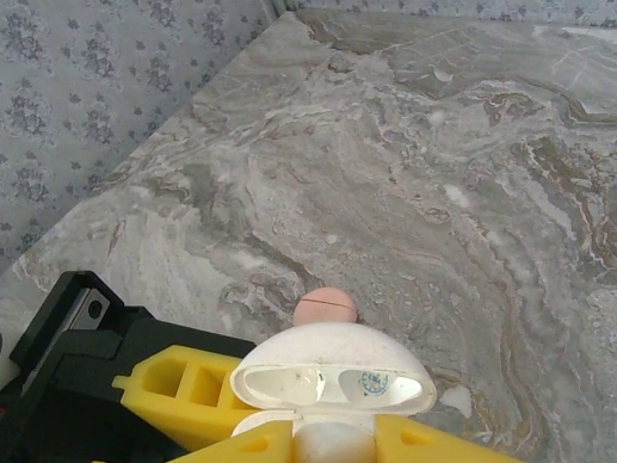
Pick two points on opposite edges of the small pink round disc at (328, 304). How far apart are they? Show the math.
Actual size ~ 4.6 cm
Opposite edges: (296, 307), (355, 303)
Apparent size = sqrt((355 - 296)**2 + (307 - 303)**2) = 59 px
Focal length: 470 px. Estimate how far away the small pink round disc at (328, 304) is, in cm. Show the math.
Depth = focal length * actual size / apparent size = 470 * 4.6 / 59 = 36.6 cm
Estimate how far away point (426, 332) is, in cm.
33.6
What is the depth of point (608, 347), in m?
0.290
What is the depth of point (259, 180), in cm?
49.9
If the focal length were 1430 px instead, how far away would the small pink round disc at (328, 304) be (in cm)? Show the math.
Depth = focal length * actual size / apparent size = 1430 * 4.6 / 59 = 111.5 cm
